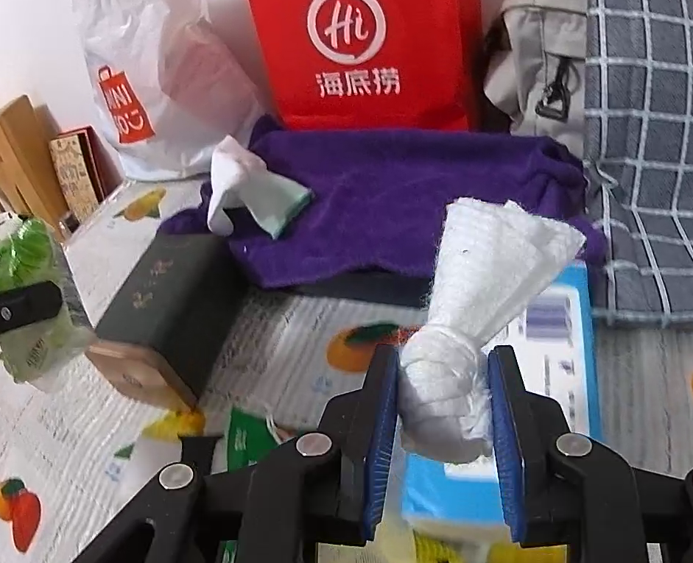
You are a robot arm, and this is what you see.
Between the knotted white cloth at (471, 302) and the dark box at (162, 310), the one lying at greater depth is the dark box.
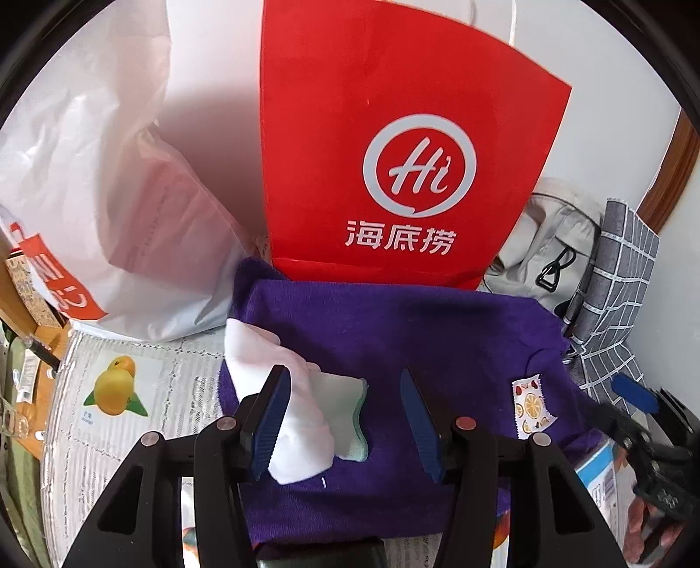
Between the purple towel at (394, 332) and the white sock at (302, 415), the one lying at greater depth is the purple towel.
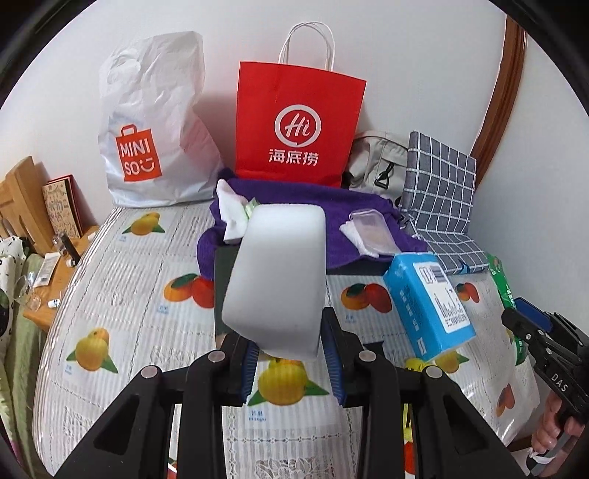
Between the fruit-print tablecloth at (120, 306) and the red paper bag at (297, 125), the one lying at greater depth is the red paper bag.
